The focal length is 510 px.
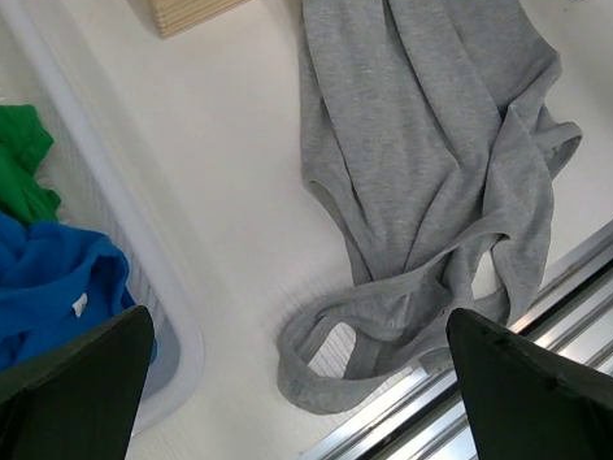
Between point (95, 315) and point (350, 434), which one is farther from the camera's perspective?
point (350, 434)

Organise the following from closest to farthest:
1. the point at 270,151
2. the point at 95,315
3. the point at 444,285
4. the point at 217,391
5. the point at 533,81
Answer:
the point at 95,315, the point at 217,391, the point at 444,285, the point at 270,151, the point at 533,81

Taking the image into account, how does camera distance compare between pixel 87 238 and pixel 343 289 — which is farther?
pixel 343 289

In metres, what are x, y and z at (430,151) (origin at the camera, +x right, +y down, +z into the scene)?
(0.107, -0.067, 0.440)

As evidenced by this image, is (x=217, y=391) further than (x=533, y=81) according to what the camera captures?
No

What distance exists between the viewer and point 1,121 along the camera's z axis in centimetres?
36.3

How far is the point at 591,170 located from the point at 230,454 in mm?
393

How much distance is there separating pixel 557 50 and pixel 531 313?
0.257m

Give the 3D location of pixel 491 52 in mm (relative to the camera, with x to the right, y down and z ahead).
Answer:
(172, -164, 475)

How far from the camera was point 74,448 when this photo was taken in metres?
0.097

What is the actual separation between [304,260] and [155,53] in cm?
21.6

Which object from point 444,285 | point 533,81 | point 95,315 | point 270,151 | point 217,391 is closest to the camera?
point 95,315

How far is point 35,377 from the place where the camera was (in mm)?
90

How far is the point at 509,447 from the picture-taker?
0.105m

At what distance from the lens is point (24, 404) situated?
0.080m

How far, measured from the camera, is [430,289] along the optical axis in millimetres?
390

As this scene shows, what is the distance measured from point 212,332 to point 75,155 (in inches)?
6.15

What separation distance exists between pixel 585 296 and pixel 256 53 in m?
0.350

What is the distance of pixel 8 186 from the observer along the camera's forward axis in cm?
33.3

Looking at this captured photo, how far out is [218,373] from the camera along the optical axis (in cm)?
37.2

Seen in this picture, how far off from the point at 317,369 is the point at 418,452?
9.9cm

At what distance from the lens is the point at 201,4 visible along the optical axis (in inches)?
16.81

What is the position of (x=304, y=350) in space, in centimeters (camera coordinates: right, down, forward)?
(-0.1, 9.0, 37.7)
